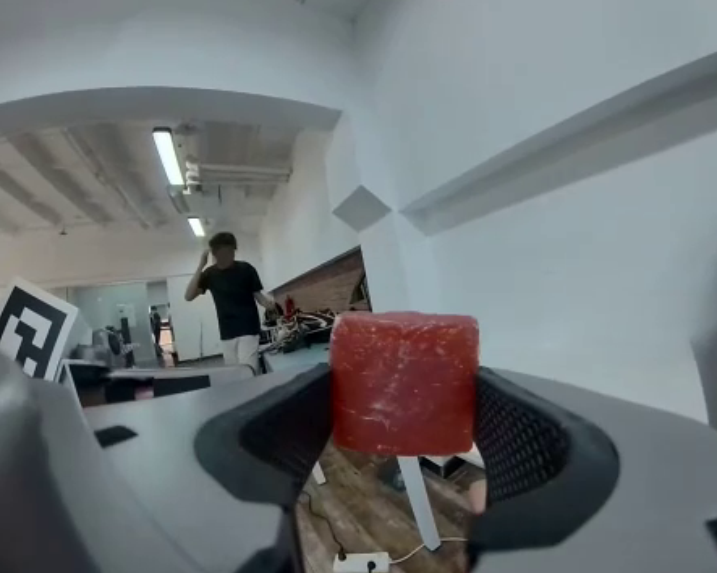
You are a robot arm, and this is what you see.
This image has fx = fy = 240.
> Please tell me the depth of the surface at x=217, y=133 as seen from the camera. [centimeters] No need to be exact. Return JSON.
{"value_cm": 247}
> What's the distance from my viewpoint to the surface at x=515, y=196 (centimeters)? No need to be exact. Return JSON.
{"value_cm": 76}
> Between the surface at x=335, y=219 and the surface at x=363, y=50, which is further from where the shot was taken? Return JSON.
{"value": "surface at x=335, y=219"}
> camera to the surface at x=462, y=224 distance pls
[centimeters] No need to be exact. Return JSON.
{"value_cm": 101}
> Please tell me the depth of the surface at x=408, y=151 as seen from the camera. [centimeters] No need to be exact. Return JSON.
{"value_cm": 101}
> Let me know the depth of the surface at x=193, y=185. [centimeters] No need to be exact. Return JSON.
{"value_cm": 282}
> What is the distance between the surface at x=515, y=196 and the surface at x=335, y=219, measured point to point (centimeters)? No need to be exact. Return JSON.
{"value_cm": 149}
